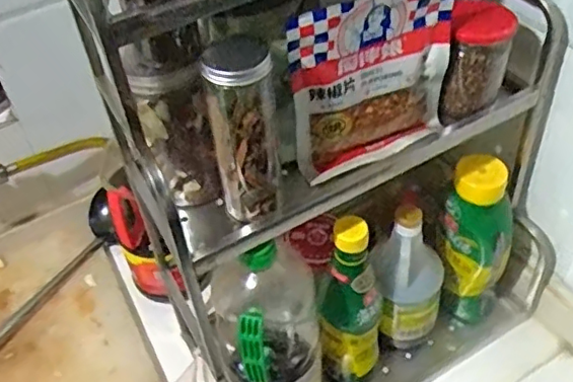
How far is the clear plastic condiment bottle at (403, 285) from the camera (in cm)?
71.2
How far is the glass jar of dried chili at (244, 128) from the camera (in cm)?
50.0
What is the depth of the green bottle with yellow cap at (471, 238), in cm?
73.4
